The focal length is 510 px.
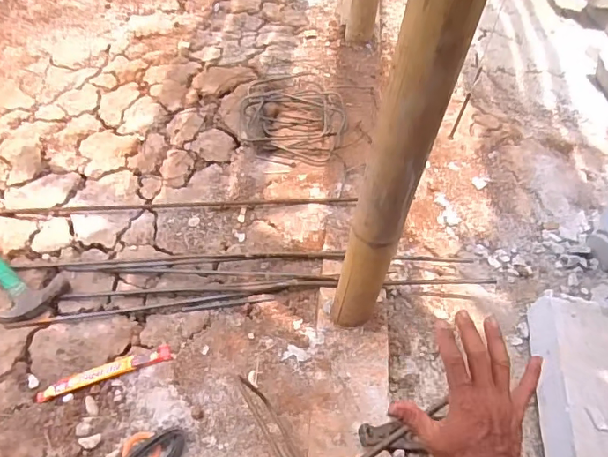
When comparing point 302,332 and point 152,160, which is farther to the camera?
point 152,160

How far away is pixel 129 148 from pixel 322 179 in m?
0.45

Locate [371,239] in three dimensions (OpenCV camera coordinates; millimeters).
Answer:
(88, 14, 661)

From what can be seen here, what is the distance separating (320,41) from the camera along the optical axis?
144.4 cm

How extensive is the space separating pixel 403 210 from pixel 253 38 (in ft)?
3.27

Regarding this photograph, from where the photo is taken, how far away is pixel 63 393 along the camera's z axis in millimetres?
816

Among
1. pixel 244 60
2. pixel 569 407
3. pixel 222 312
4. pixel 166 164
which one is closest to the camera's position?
pixel 569 407

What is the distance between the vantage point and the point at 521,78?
5.284 ft

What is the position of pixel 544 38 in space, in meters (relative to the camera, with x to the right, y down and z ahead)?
(0.885, -0.700, 1.861)

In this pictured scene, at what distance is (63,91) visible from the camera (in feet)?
4.25

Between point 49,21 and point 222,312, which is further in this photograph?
point 49,21

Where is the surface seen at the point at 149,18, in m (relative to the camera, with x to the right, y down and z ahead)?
(-0.467, -0.635, 1.526)

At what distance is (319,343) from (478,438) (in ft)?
1.22

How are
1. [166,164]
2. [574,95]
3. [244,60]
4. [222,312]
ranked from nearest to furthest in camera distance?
[222,312]
[166,164]
[244,60]
[574,95]

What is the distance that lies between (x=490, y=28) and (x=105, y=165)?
53.66 inches

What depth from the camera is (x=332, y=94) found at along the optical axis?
4.083 ft

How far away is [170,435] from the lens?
763mm

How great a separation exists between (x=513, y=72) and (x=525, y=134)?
37.5cm

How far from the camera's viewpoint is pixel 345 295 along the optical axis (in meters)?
0.77

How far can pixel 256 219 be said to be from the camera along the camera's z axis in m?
1.01

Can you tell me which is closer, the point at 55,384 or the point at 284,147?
the point at 55,384

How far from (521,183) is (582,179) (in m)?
0.18

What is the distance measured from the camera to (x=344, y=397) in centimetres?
75.7
